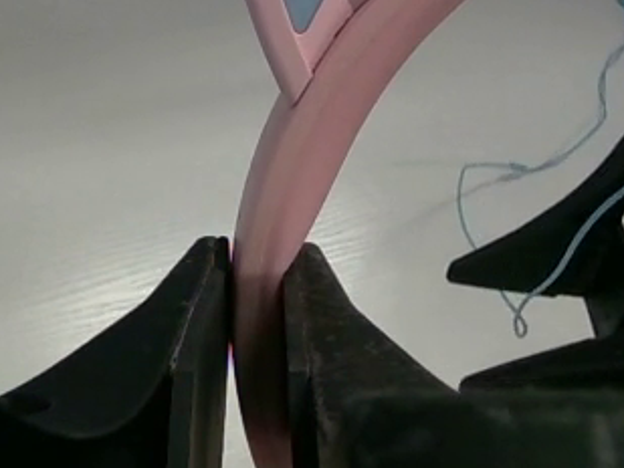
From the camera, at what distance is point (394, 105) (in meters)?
0.713

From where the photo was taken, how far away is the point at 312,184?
4.93 inches

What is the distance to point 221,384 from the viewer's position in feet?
0.416

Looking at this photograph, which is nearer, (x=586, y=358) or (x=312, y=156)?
(x=312, y=156)

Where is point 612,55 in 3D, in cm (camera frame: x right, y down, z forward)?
(31.8, -18.9, 82.9)

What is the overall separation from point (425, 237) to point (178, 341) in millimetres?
589

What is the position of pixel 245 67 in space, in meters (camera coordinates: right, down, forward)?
(-0.058, -0.145, 0.675)

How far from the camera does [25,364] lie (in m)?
0.537

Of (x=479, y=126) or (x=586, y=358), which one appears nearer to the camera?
(x=586, y=358)

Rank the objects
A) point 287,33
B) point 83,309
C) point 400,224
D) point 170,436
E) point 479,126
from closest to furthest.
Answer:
1. point 170,436
2. point 287,33
3. point 83,309
4. point 400,224
5. point 479,126

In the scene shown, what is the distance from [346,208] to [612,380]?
34.0 cm

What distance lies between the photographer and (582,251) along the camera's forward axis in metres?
0.420

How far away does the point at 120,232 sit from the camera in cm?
59.0

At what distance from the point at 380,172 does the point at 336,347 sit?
1.956ft

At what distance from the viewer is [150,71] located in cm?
64.5

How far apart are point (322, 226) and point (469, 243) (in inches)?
5.29

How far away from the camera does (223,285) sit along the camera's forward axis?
129 mm

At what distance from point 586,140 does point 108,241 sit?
18.57 inches

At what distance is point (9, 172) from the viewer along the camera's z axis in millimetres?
577

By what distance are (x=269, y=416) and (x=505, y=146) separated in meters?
0.642

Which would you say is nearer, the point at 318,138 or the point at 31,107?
the point at 318,138

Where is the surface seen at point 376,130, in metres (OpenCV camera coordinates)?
(0.057, -0.093, 0.697)

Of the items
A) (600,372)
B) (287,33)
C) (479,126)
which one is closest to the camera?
(287,33)
